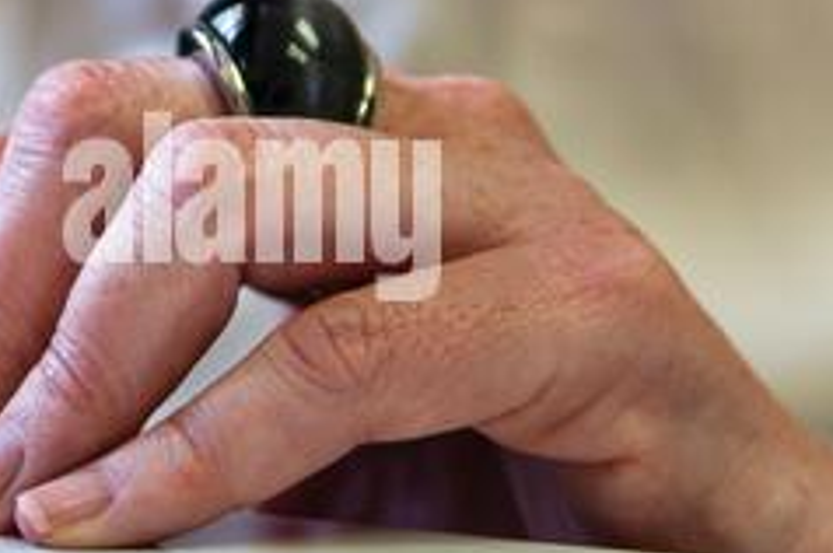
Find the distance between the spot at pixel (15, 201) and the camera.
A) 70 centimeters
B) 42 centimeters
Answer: B
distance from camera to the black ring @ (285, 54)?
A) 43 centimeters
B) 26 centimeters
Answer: A
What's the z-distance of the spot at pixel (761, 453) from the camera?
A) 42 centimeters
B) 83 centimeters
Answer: A
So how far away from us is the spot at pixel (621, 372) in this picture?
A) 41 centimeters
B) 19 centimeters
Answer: A
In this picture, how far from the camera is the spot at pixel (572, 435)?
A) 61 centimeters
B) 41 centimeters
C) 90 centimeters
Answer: B
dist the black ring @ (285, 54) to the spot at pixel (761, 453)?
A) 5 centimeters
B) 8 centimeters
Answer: B
